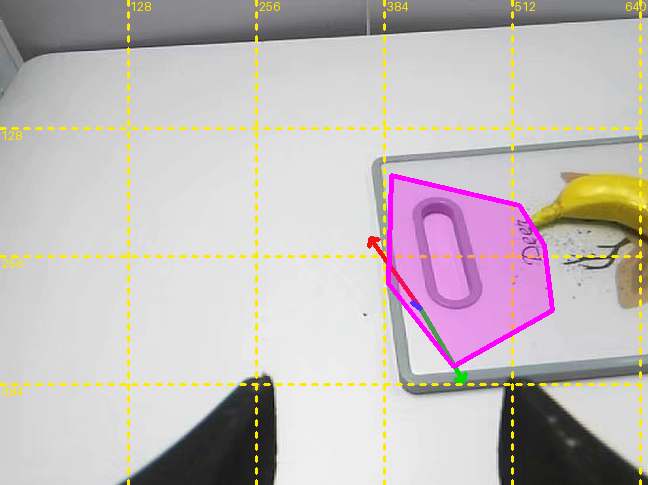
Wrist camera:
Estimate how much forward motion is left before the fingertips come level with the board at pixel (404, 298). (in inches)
11.0 inches

